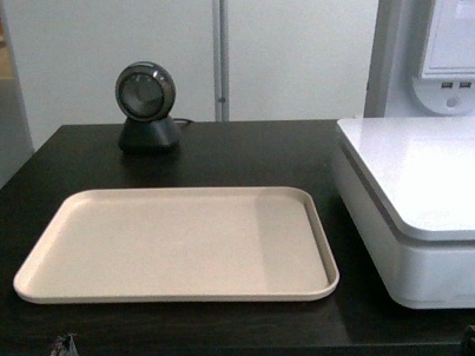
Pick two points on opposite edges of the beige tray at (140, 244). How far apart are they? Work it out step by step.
True size: about 30.1 cm
Opposite edges: (34, 246), (326, 243)
Apparent size = sqrt((326 - 34)^2 + (246 - 243)^2) = 292 px
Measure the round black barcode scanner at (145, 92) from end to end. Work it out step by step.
True size: about 13.3 cm
Opposite edges: (143, 61), (150, 151)
Apparent size = sqrt((150 - 143)^2 + (151 - 61)^2) = 90 px
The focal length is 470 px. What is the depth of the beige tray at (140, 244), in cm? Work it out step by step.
Depth = focal length * true size / apparent size = 470 * 30.1 / 292 = 48.4 cm
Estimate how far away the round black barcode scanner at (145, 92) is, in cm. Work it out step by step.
Depth = focal length * true size / apparent size = 470 * 13.3 / 90 = 69.5 cm
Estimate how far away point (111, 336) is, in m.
0.392
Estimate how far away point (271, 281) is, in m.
0.445
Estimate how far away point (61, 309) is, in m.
0.424
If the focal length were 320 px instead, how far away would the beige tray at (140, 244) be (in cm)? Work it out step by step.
Depth = focal length * true size / apparent size = 320 * 30.1 / 292 = 33.0 cm
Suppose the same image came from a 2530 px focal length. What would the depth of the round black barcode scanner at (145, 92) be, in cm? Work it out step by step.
Depth = focal length * true size / apparent size = 2530 * 13.3 / 90 = 373.9 cm
